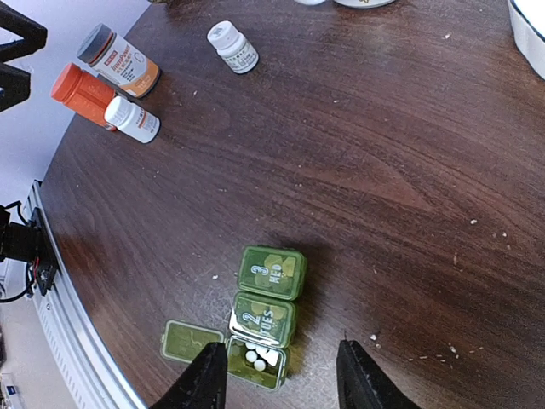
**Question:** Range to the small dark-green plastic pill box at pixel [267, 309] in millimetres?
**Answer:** Estimated at 159 mm.

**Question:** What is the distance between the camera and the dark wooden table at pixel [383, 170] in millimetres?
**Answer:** Roughly 178 mm from the viewpoint.

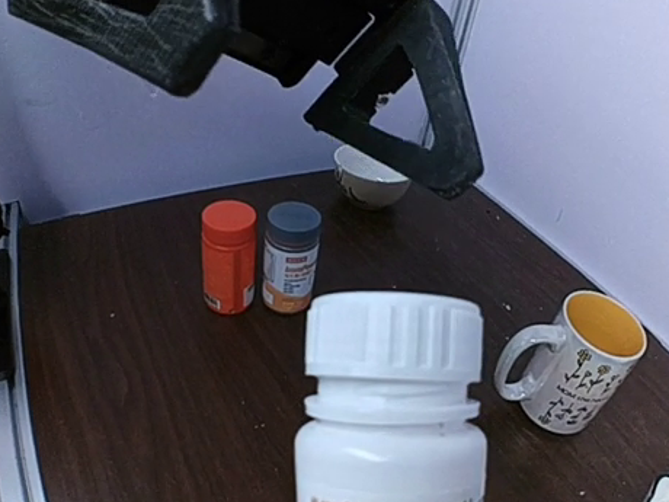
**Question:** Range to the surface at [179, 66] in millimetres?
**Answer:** Estimated at 70 mm.

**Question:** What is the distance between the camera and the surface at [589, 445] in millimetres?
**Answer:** Roughly 415 mm from the viewpoint.

